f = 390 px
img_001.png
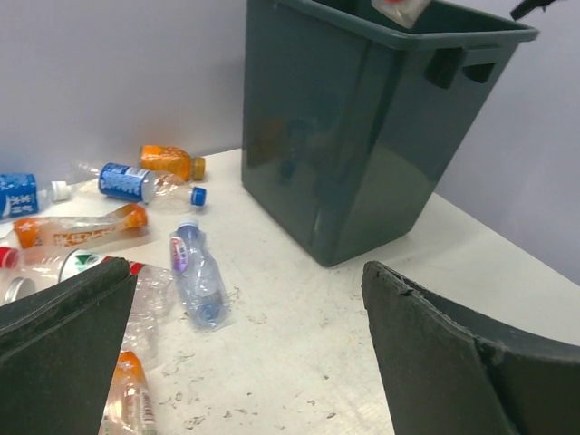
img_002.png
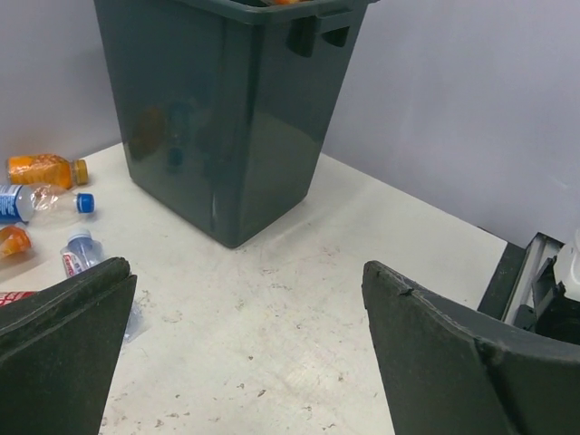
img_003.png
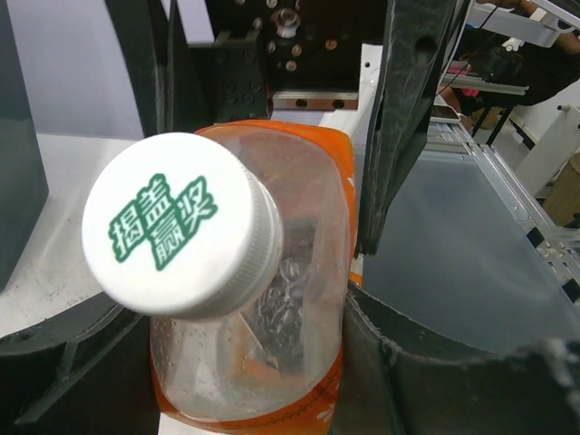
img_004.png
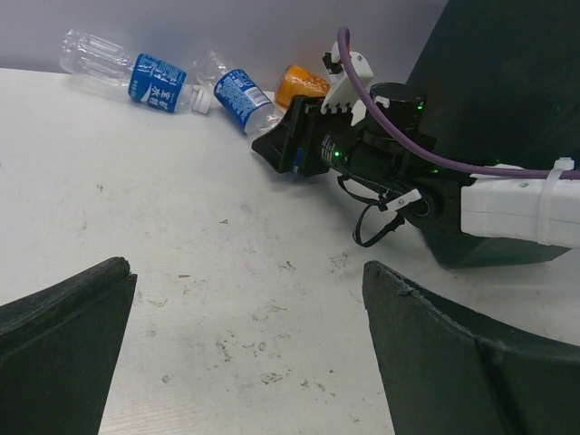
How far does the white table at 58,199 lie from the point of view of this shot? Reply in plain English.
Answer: About 429 mm from the camera.
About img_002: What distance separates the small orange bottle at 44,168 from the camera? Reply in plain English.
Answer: I'd estimate 589 mm.
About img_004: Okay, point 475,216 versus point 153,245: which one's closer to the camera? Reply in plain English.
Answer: It's point 475,216.
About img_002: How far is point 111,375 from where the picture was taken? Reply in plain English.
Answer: Somewhere near 124 mm.
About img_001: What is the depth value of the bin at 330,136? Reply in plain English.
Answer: Roughly 487 mm from the viewpoint.
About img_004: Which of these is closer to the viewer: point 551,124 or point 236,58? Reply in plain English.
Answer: It's point 551,124.
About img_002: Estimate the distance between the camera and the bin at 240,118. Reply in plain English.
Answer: Roughly 435 mm.
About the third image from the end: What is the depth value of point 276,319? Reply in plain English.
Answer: It's about 513 mm away.
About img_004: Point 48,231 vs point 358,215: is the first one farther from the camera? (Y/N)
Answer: N
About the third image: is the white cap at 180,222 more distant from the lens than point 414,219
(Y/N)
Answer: N
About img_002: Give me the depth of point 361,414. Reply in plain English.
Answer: About 436 mm from the camera.
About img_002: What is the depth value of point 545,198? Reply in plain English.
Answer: Around 713 mm.
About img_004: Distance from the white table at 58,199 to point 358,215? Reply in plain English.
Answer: 385 mm
